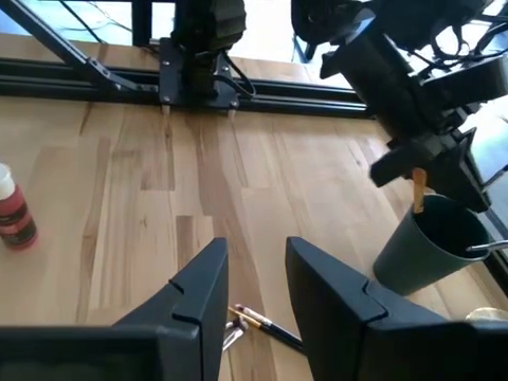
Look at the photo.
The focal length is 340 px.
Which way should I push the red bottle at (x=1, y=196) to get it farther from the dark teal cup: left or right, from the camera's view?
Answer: left
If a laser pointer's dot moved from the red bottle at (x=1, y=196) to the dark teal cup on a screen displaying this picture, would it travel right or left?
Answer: right
